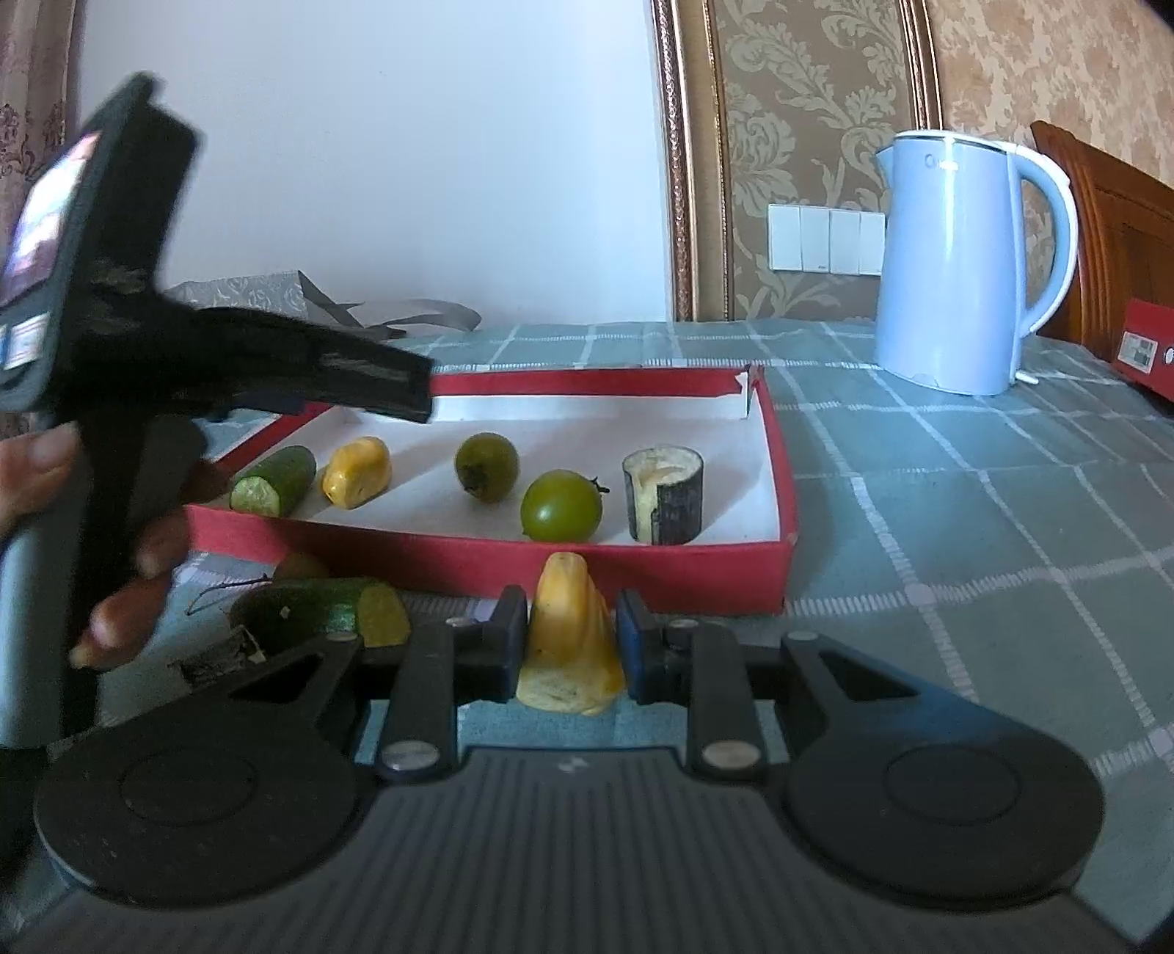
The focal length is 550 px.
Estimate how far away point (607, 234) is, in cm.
75.4
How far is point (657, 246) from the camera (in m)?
0.755
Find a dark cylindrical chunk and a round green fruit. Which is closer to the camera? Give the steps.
Dark cylindrical chunk: at (662, 478), depth ≈ 23.0 cm
Round green fruit: at (486, 459), depth ≈ 27.9 cm
Compare the depths: 23.0 < 27.9
Closer: dark cylindrical chunk
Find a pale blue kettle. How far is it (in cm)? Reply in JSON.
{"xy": [955, 316], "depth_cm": 37.6}
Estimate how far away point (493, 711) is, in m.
0.170
